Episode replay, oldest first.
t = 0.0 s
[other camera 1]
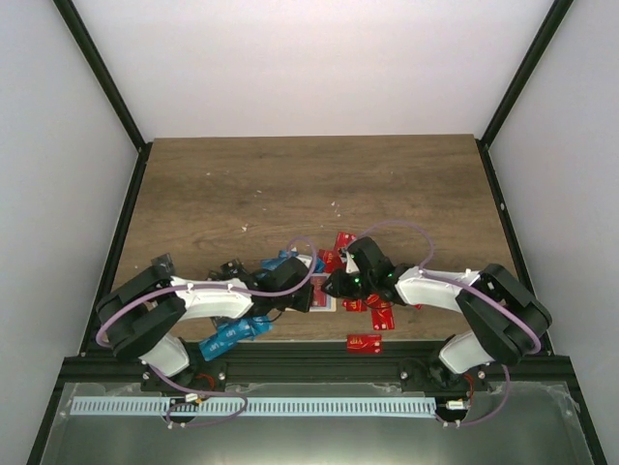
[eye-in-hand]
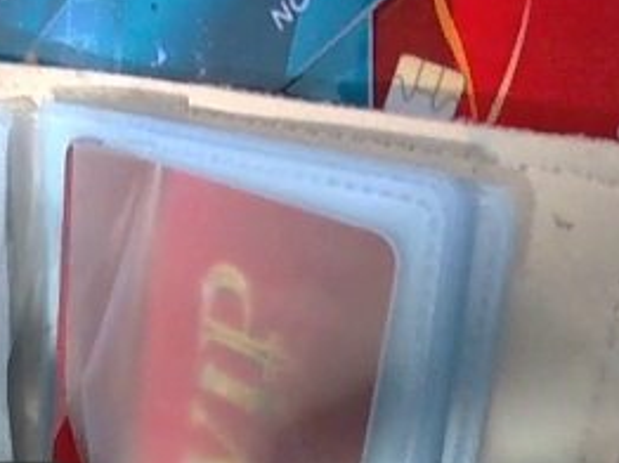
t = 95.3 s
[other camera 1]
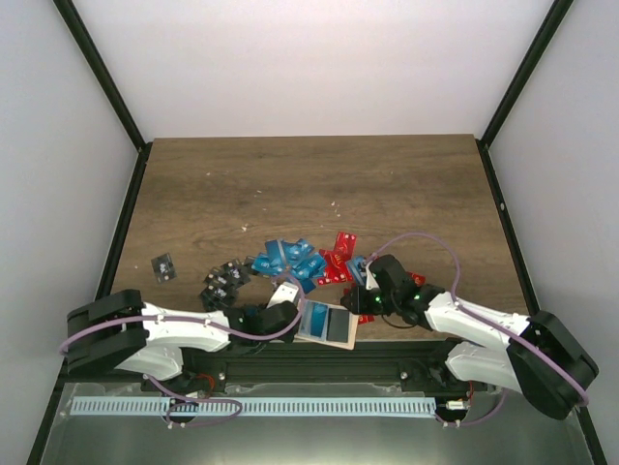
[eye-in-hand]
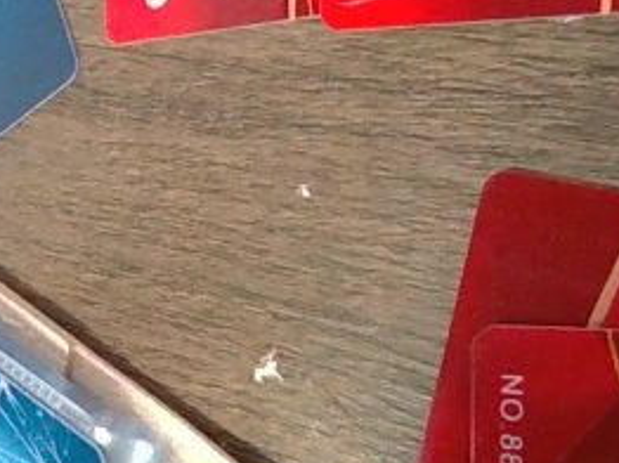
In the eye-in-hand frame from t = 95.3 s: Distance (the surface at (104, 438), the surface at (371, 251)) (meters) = 0.049
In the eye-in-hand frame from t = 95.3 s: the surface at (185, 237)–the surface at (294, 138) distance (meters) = 0.024
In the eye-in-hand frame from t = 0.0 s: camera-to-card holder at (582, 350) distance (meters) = 0.089
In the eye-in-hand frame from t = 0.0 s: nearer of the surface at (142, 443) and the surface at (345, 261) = surface at (345, 261)
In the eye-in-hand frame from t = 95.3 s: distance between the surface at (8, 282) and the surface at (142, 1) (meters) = 0.055
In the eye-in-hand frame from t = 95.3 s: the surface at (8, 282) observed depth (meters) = 0.160
